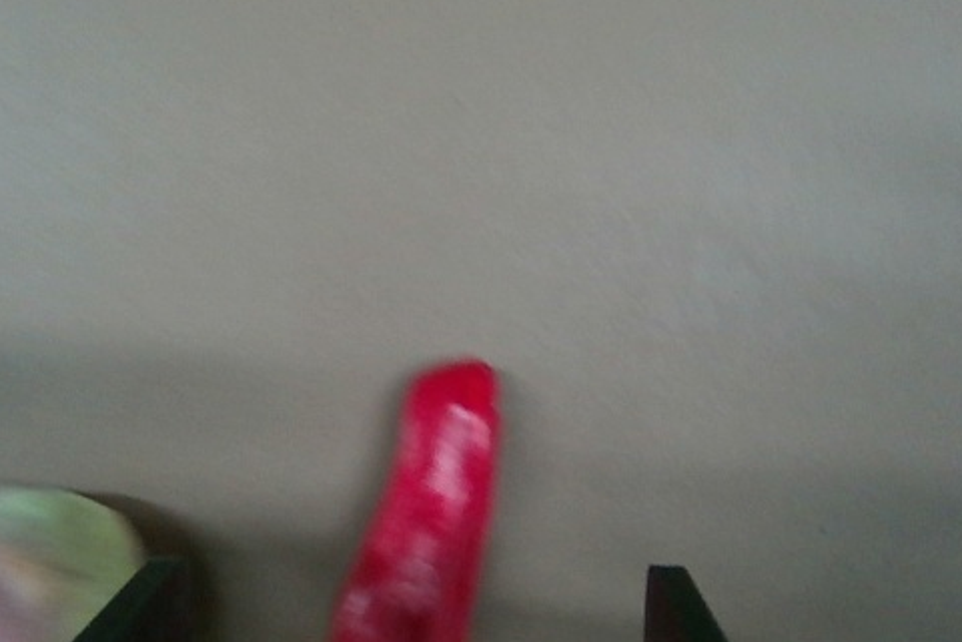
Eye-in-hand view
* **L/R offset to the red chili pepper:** left 0.003 m
